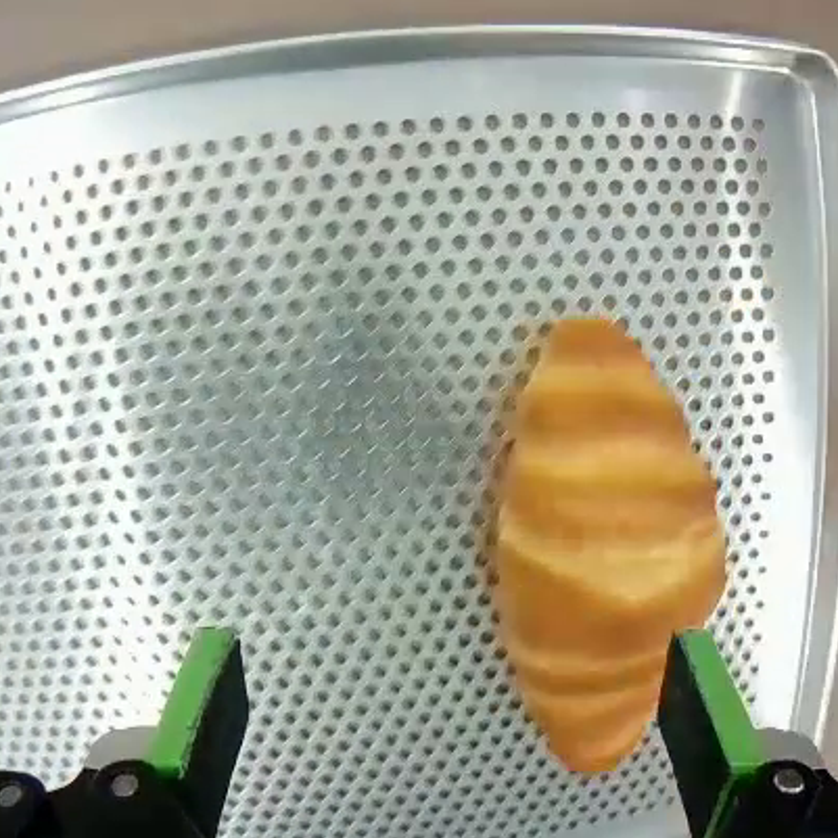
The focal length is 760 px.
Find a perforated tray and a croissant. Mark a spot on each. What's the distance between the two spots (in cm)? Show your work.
Perforated tray: at (159, 345), depth ≈ 20.8 cm
Croissant: at (609, 536), depth ≈ 19.1 cm
Gap in the image plane ≈ 13.6 cm
Depth gap = 20.8 − 19.1 = 1.7 cm
Straight-line distance = √(gap in the image plane² + depth gap²) = √(13.6² + 1.7²) = 13.7 cm
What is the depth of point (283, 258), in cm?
20.8
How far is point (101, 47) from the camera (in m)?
0.188
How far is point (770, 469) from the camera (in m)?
0.245
